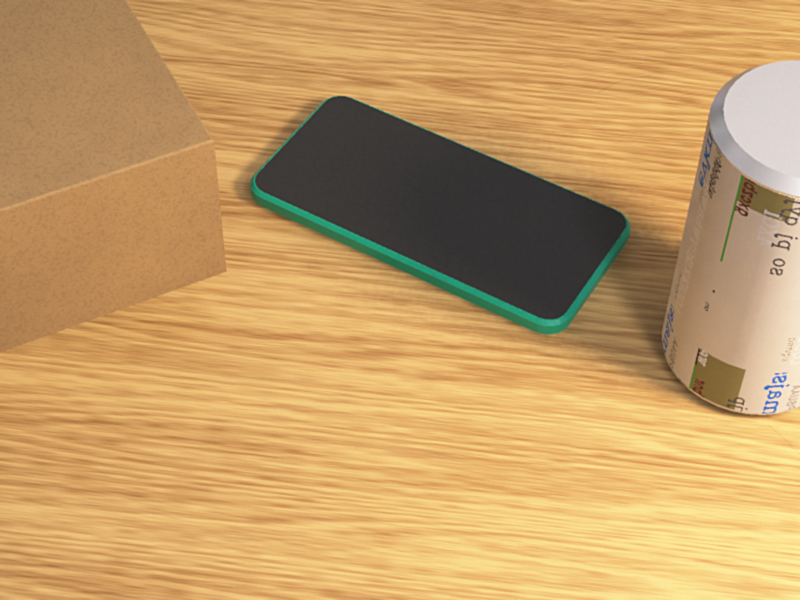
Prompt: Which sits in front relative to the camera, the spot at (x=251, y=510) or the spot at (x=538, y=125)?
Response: the spot at (x=251, y=510)

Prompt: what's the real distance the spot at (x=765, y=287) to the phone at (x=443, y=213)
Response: approximately 0.156 m

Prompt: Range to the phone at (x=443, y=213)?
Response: approximately 0.662 m

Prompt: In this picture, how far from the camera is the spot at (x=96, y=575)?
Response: approximately 0.559 m

